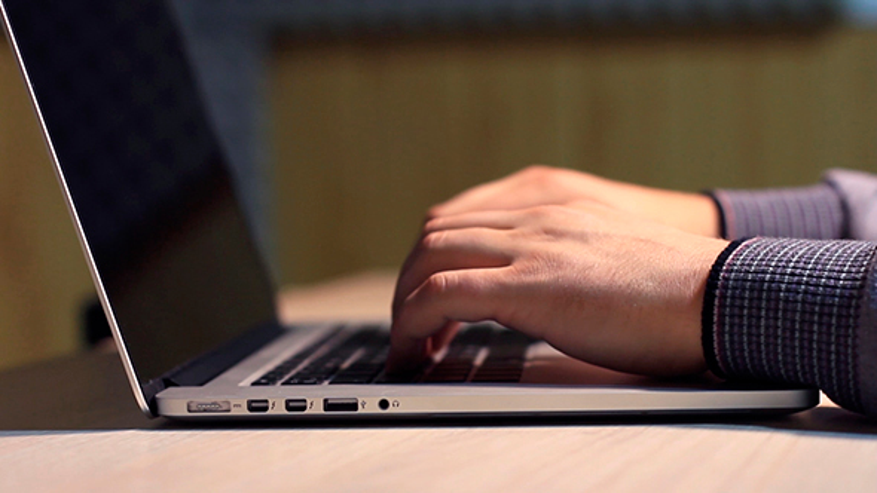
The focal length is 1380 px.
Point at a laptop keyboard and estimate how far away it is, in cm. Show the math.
Location: (373, 349)
Edge pixels: (254, 382), (525, 352)
Apparent size = √((525 − 254)² + (382 − 352)²) = 273 px
Actual size ≈ 9.8 cm
Depth = focal length × actual size / apparent size = 1380 × 9.8 / 273 = 49.5 cm
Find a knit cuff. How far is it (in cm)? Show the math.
Location: (782, 213)
Edge pixels: (720, 211), (845, 214)
Apparent size = √((845 − 720)² + (214 − 211)²) = 125 px
Actual size ≈ 5.7 cm
Depth = focal length × actual size / apparent size = 1380 × 5.7 / 125 = 62.9 cm
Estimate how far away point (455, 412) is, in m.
0.41
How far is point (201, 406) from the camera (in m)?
0.42
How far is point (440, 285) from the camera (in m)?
0.45
